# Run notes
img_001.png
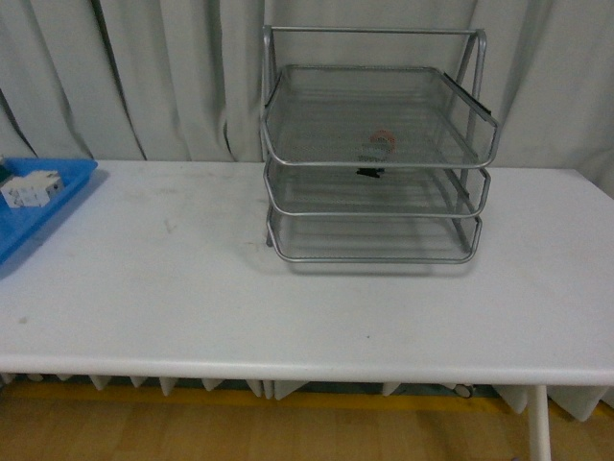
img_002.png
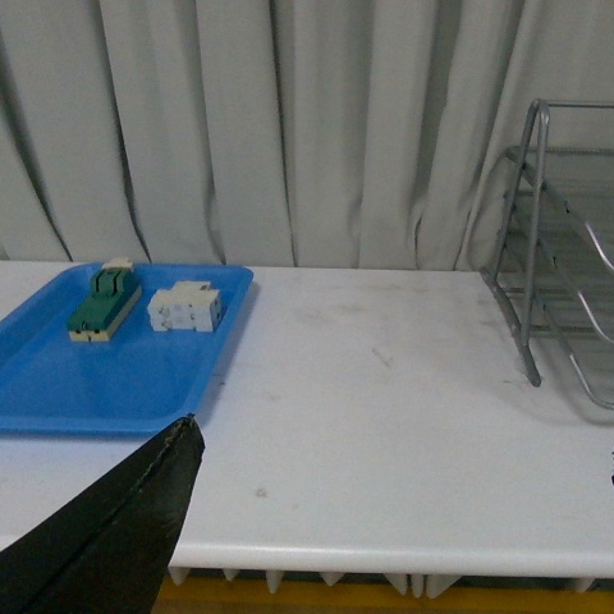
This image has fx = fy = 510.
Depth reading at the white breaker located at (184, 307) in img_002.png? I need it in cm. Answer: 60.0 centimeters.
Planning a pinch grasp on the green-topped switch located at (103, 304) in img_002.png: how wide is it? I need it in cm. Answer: 5.4 centimeters.
